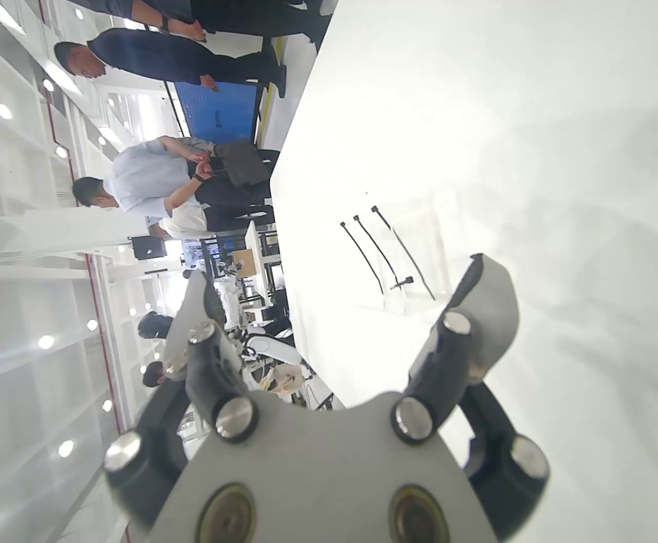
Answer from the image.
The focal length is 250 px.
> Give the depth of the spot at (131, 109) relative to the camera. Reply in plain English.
The photo places the spot at (131, 109) at a depth of 3.76 m.
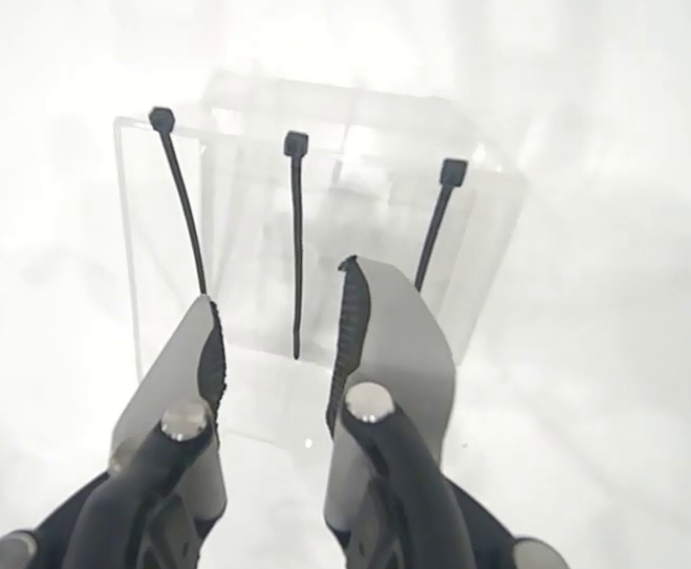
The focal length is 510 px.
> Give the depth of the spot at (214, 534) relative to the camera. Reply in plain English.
The photo places the spot at (214, 534) at a depth of 0.25 m.
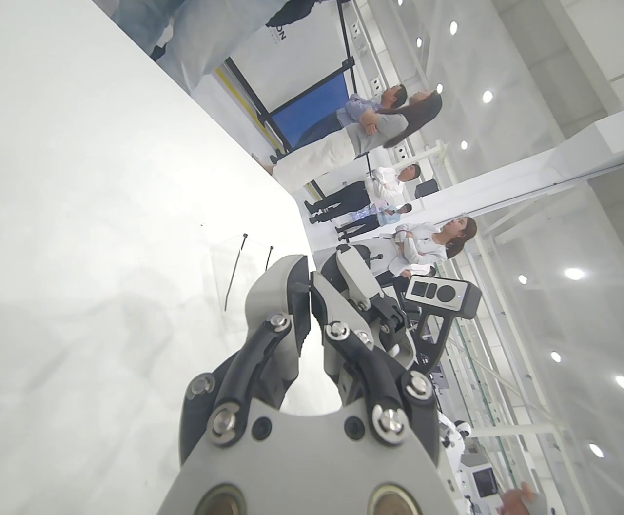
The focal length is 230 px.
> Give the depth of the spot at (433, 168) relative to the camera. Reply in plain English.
The photo places the spot at (433, 168) at a depth of 3.75 m.
